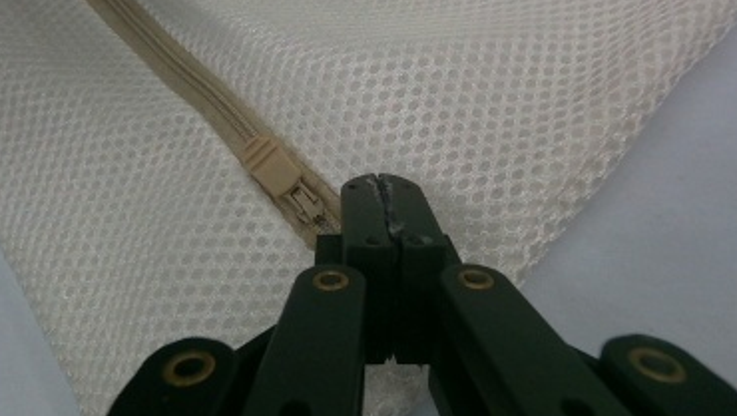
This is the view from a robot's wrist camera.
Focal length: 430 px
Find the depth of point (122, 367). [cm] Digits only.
8.6
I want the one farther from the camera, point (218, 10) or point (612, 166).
point (218, 10)
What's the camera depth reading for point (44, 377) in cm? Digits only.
10.7
